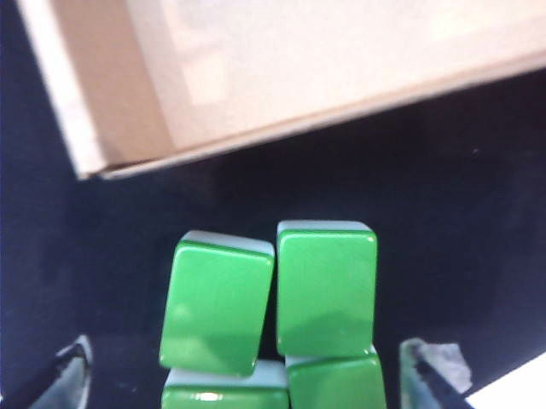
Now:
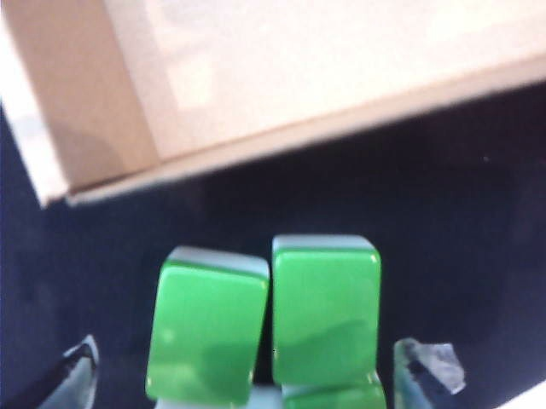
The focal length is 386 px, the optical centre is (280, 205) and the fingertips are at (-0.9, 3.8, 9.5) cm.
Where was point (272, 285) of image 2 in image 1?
[277, 265]
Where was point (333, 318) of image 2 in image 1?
[332, 294]
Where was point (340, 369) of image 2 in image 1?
[339, 341]
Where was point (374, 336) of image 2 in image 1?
[370, 311]
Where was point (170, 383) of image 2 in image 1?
[182, 355]
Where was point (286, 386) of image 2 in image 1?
[289, 356]
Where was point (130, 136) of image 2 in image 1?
[150, 127]
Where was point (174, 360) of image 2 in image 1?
[186, 333]
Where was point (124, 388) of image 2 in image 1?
[138, 361]
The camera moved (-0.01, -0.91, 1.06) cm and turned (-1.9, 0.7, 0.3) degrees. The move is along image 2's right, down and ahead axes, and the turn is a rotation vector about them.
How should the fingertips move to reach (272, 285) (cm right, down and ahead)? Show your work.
Same point in image 1: (277, 265)
Lens distortion: small
Without the rotation = (277, 265) rotated by (1.9, -0.7, -0.3) degrees = (273, 252)
Disparity in y = 252 - 285 = -33 px
Pixels from centre = 252 - 205 = 47 px
Depth = (focal length × move down - pixels from centre × move ahead) / disparity = (386 × (-0.91) - 47 × 1.06) / (-33) = (-351.26 - 49.82) / (-33) = -401.08 / (-33) = 12.2 cm
Right of the camera = (x - centre x) × depth / focal length = (272 - 280) × 12.2 / 386 = -0.3 cm
Down from the camera = (y - centre y) × depth / focal length = (285 - 205) × 12.2 / 386 = 2.5 cm
From the fingertips = (right, down, depth) - fingertips = (-0.3, 2.5, 12.2) - (-0.9, 3.8, 9.5) = (0.6, -1.3, 2.7) cm
Between the fingers? no
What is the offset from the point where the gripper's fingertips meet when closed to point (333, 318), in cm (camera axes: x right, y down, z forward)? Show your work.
Same point in image 1: (332, 294)
Lens distortion: small
Without the rotation = (332, 294) rotated by (1.9, -0.7, -0.3) degrees = (327, 280)
Disparity in y = 280 - 318 = -38 px
Pixels from centre = 280 - 205 = 75 px
Depth = (focal length × move down - pixels from centre × move ahead) / disparity = (386 × (-0.91) - 75 × 1.06) / (-38) = (-351.26 - 79.5) / (-38) = -430.76 / (-38) = 11.3 cm
Right of the camera = (x - centre x) × depth / focal length = (333 - 280) × 11.3 / 386 = 1.6 cm
Down from the camera = (y - centre y) × depth / focal length = (318 - 205) × 11.3 / 386 = 3.3 cm
From the fingertips = (right, down, depth) - fingertips = (1.6, 3.3, 11.3) - (-0.9, 3.8, 9.5) = (2.5, -0.5, 1.8) cm
Between the fingers? no
